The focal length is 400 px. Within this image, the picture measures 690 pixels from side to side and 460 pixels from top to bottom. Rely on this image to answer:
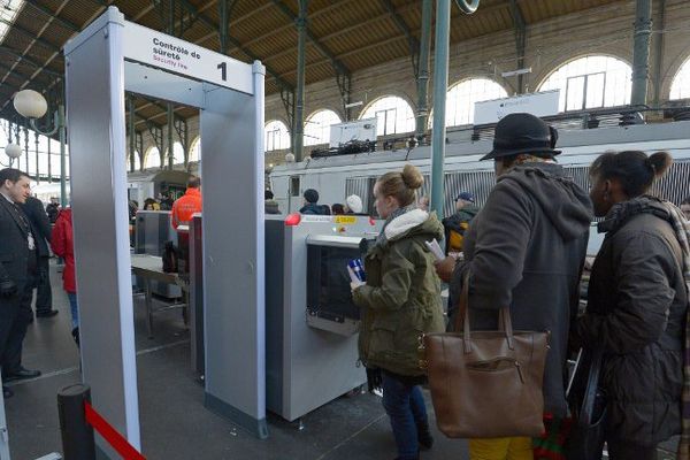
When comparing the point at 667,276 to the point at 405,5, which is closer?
the point at 667,276

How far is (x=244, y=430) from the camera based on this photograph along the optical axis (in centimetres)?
258

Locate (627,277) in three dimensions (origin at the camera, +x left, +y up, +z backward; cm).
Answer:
(-89, -15, -125)

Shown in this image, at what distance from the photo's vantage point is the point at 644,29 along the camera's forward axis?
22.8 feet

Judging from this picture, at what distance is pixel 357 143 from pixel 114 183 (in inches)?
312

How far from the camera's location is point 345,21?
15.1 m

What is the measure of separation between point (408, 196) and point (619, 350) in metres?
1.08

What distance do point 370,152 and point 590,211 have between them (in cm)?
752

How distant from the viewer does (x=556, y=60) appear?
13.3 m

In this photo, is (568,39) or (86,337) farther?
(568,39)

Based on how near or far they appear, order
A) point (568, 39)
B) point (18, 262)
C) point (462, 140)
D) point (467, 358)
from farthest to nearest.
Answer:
point (568, 39)
point (462, 140)
point (18, 262)
point (467, 358)

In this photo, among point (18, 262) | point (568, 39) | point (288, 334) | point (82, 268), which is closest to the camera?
point (82, 268)

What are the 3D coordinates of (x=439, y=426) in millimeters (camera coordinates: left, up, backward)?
(-300, -619, -1248)

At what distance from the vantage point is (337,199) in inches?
343

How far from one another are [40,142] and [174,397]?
38.4 metres

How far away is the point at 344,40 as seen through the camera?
1627cm

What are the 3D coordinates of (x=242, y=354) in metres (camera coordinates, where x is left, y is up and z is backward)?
(0.67, -0.81, -2.56)

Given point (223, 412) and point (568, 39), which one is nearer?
point (223, 412)

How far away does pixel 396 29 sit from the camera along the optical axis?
15.0 metres

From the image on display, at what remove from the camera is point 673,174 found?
4.98 metres

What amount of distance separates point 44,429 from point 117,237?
1.81 m

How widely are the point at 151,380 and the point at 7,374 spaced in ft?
3.71

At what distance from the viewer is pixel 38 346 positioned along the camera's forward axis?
4008mm
